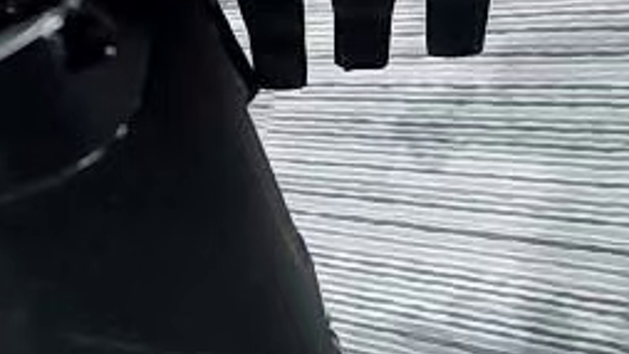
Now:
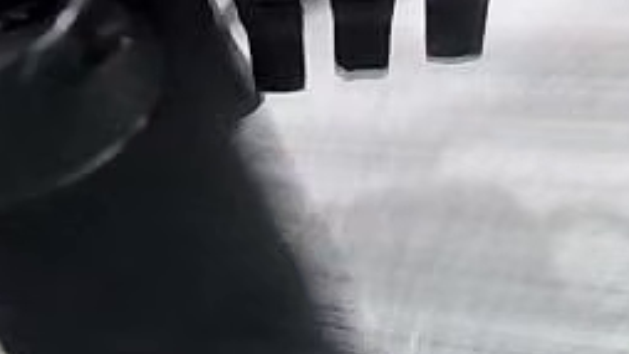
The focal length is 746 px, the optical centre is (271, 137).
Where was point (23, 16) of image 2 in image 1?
on the gripper
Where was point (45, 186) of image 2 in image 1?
on the gripper
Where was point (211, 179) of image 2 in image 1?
on the gripper
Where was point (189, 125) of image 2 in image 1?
on the gripper
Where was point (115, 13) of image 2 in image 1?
on the gripper
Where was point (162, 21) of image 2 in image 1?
on the gripper
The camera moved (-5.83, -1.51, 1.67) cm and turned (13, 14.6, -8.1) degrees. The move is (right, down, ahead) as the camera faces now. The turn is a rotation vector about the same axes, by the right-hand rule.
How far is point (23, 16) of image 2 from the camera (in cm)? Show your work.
Same point in image 1: it moves with the camera, so can't triangulate
Depth by eye: about 6.7 cm
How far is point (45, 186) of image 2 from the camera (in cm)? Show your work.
Same point in image 1: it moves with the camera, so can't triangulate
Depth by eye: about 7.3 cm
